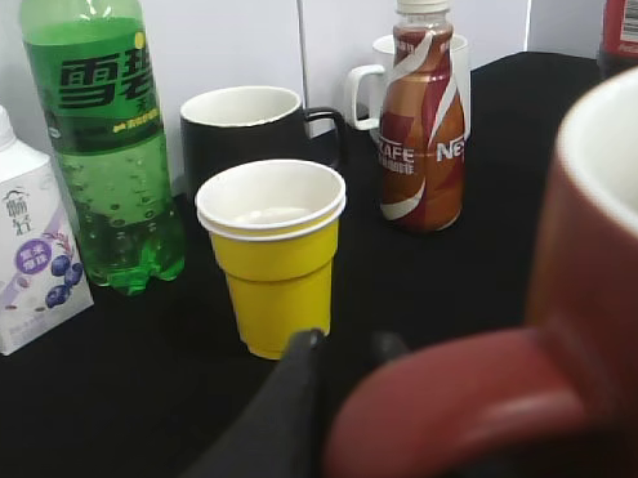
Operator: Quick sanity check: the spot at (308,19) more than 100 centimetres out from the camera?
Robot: No.
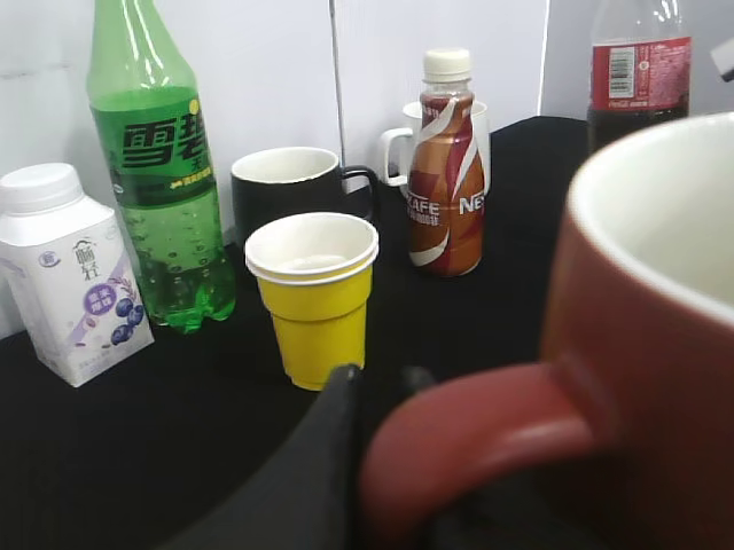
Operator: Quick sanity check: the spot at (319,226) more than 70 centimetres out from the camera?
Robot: No.
